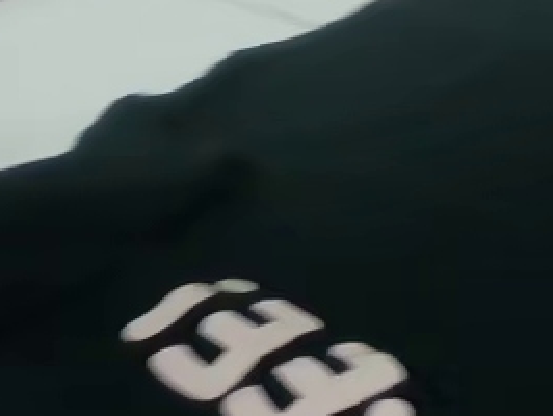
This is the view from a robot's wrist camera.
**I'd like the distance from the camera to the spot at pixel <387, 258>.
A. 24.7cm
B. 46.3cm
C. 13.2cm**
B

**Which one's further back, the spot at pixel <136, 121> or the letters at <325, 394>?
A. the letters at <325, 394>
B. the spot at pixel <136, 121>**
B

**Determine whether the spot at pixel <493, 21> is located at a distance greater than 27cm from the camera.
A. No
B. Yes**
B

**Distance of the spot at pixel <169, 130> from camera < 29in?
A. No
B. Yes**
B

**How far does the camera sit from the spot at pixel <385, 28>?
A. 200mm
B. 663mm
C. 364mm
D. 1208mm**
B

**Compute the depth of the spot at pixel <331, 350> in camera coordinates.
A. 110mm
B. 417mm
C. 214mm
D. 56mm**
B

